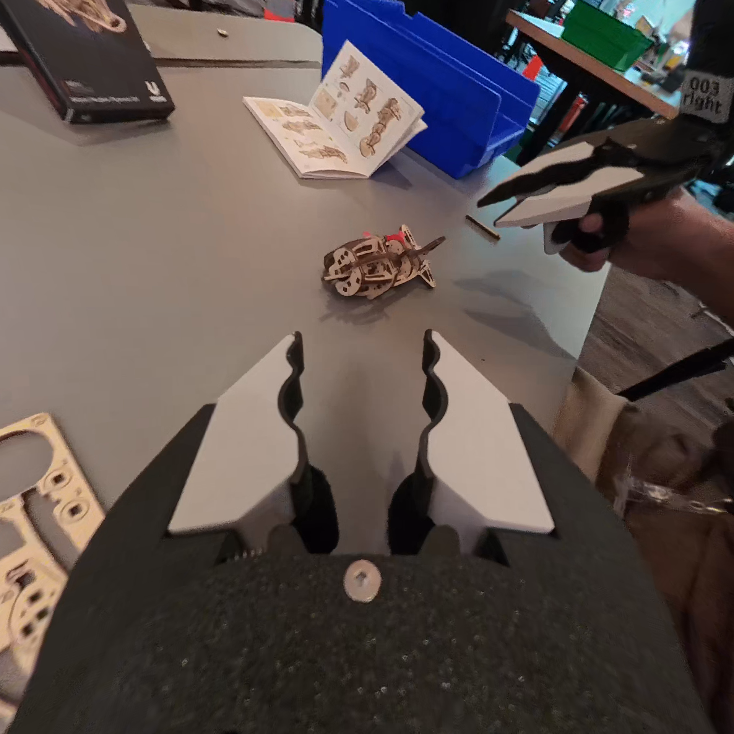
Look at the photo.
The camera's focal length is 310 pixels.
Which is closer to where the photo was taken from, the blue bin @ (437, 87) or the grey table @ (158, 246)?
the grey table
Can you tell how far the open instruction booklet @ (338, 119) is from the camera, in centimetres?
39.8 centimetres
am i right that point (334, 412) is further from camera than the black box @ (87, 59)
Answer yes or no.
no
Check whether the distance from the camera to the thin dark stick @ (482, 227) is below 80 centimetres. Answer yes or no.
yes
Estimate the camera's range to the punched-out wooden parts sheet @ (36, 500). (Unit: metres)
0.133 metres
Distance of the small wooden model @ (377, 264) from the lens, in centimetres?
24.1 centimetres
